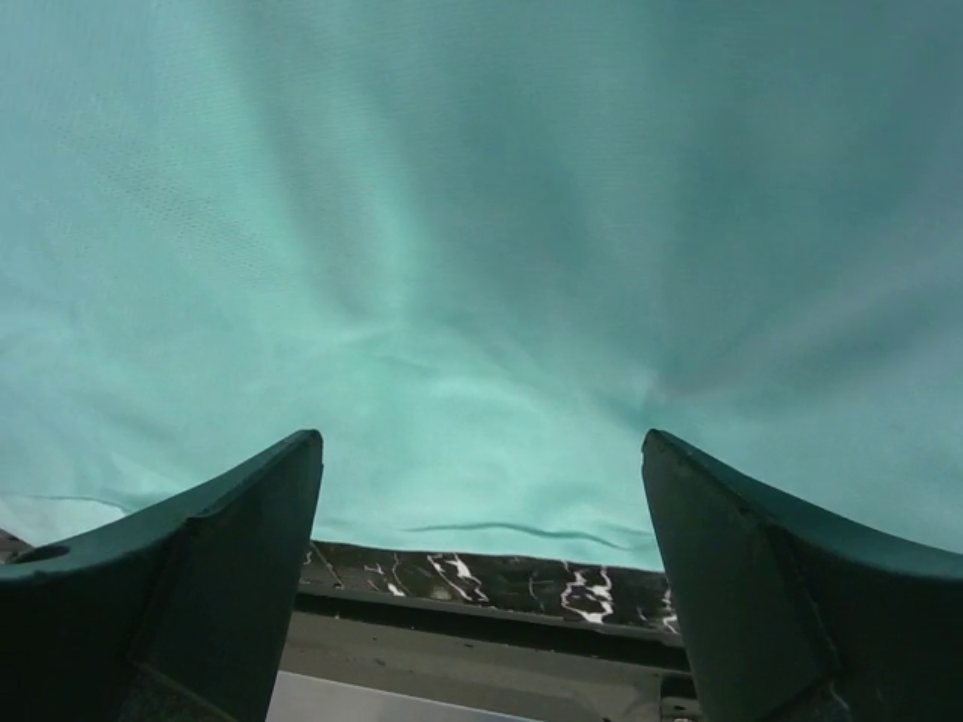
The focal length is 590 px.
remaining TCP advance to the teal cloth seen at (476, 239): 39 mm
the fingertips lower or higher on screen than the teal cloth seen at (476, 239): lower
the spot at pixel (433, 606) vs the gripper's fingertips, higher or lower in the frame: lower
